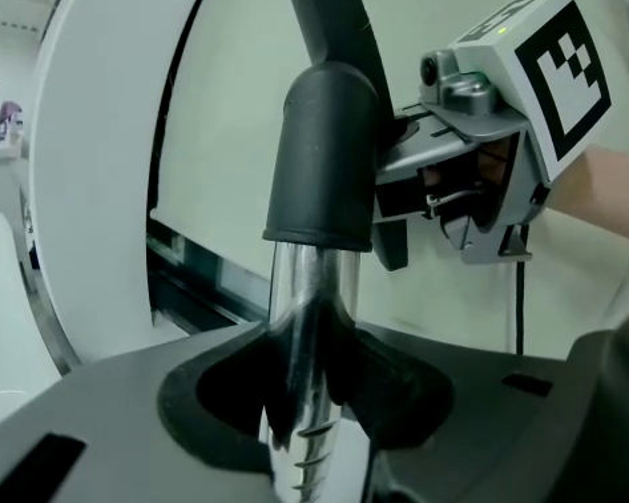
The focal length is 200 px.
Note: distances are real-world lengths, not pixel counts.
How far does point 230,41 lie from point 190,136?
0.164 metres

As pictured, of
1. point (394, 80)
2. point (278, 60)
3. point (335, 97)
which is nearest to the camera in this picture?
point (335, 97)

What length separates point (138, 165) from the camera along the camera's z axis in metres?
0.263

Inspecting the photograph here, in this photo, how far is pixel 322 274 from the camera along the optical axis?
76 mm

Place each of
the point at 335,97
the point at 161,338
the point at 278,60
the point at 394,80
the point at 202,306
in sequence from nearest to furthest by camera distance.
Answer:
the point at 335,97 → the point at 394,80 → the point at 278,60 → the point at 161,338 → the point at 202,306

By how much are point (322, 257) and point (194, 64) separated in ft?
1.298

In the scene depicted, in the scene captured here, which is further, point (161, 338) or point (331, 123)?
point (161, 338)

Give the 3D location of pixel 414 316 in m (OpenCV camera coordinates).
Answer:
(0.115, 0.076, 0.221)

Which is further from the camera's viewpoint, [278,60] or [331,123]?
[278,60]

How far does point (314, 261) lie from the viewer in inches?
2.96

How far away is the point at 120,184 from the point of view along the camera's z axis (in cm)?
24.4

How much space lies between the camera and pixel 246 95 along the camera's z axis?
20.9 cm

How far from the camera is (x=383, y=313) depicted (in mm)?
232

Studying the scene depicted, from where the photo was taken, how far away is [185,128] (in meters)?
0.261

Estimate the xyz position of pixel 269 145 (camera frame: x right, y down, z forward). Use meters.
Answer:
(-0.055, -0.130, 0.222)

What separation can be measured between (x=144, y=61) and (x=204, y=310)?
58.4 cm

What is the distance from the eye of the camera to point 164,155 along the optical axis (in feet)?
0.962

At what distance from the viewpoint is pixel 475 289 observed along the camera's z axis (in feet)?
0.625

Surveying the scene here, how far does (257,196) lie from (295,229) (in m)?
0.199

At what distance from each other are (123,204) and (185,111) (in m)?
0.201

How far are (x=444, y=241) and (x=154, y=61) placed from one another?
49.9 centimetres

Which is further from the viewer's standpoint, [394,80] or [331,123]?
[394,80]

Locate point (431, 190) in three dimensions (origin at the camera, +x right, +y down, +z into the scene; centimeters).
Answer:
(5.7, -2.8, 8.7)
